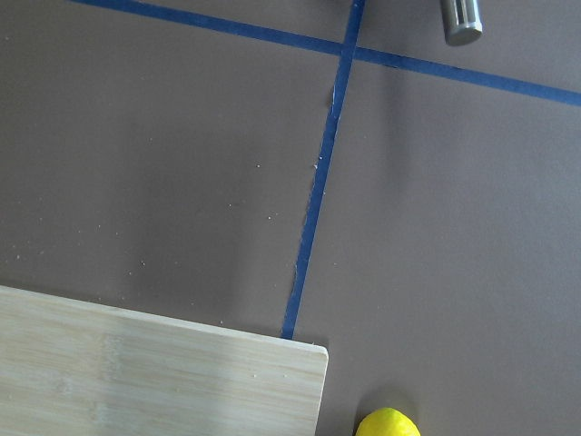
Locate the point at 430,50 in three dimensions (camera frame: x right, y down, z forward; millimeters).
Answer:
(111, -132, 334)

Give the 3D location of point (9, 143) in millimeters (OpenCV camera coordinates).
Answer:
(-232, -61, 345)

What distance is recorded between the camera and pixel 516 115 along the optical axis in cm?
33.5

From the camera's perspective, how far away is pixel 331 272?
34.4 cm

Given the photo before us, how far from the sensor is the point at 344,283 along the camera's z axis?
1.129ft

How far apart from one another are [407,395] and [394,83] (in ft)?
0.838

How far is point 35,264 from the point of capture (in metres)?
0.349

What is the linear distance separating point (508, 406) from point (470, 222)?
156 mm

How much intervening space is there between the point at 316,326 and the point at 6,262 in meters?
0.263

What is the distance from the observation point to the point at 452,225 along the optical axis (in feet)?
1.116

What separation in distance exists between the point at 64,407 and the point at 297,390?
0.190 meters

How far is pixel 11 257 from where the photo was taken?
1.144 feet

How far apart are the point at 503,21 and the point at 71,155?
36.4 cm

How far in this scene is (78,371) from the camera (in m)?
0.338

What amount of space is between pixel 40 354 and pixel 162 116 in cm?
21.6

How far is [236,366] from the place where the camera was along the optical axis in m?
0.336

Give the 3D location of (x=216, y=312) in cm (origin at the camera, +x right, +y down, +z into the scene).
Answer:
(-6.2, 7.9, 34.7)

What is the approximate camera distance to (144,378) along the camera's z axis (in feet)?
1.105
